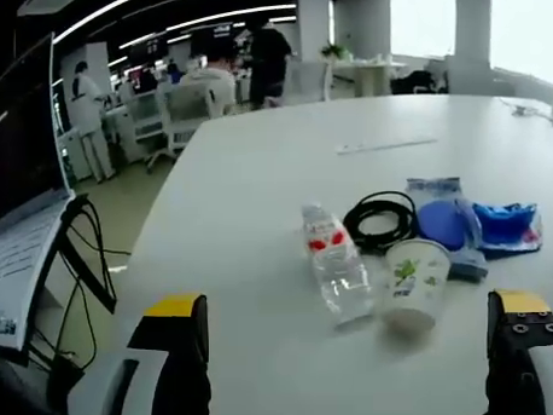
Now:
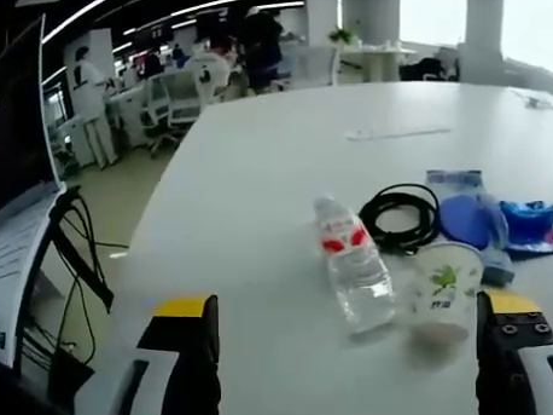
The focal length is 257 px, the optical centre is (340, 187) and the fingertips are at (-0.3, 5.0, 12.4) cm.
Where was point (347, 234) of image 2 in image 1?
[328, 235]
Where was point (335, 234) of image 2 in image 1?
[318, 235]
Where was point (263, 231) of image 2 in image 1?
[256, 237]
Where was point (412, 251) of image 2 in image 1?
[386, 250]
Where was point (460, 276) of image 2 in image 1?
[419, 267]
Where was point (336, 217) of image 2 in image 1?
[320, 221]
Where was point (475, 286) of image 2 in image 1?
[436, 276]
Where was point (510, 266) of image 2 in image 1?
[483, 264]
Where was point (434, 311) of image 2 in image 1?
[396, 299]
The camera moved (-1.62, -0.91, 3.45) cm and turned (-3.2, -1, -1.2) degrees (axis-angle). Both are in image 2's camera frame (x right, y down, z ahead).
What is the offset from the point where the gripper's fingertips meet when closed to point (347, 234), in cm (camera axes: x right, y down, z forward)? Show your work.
Match in image 1: (328, 235)
Lens distortion: small
With the camera's turn undone = (328, 235) rotated by (3.2, 1, 1.2) degrees = (332, 220)
Shift in x = 332 - 347 = -15 px
Pixels from centre = 332 - 340 = -8 px
Depth = (focal length * move right - pixels from centre * move ahead) / shift = (257 * (-1.62) - (-8) * 3.45) / (-15) = (-416.34 - (-27.6)) / (-15) = -388.74 / (-15) = 25.9 cm
Right of the camera = (x - centre x) * depth / focal length = (347 - 340) * 25.9 / 257 = 0.7 cm
Down from the camera = (y - centre y) * depth / focal length = (234 - 187) * 25.9 / 257 = 4.7 cm
Offset = (right, down, depth) - fingertips = (0.7, 4.7, 25.9) - (-0.3, 5.0, 12.4) = (1.0, -0.3, 13.5) cm
Between the fingers? no
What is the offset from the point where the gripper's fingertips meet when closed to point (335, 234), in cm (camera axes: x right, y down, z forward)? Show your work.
Match in image 1: (318, 235)
Lens distortion: small
With the camera's turn undone = (318, 235) rotated by (3.2, 1, 1.2) degrees = (322, 220)
Shift in y = 220 - 234 = -14 px
Pixels from centre = 220 - 187 = 33 px
Depth = (focal length * move down - pixels from centre * move ahead) / shift = (257 * (-0.91) - 33 * 3.45) / (-14) = (-233.87 - 113.85) / (-14) = -347.72 / (-14) = 24.8 cm
Right of the camera = (x - centre x) * depth / focal length = (335 - 340) * 24.8 / 257 = -0.5 cm
Down from the camera = (y - centre y) * depth / focal length = (234 - 187) * 24.8 / 257 = 4.5 cm
Offset = (right, down, depth) - fingertips = (-0.5, 4.5, 24.8) - (-0.3, 5.0, 12.4) = (-0.2, -0.5, 12.4) cm
Between the fingers? no
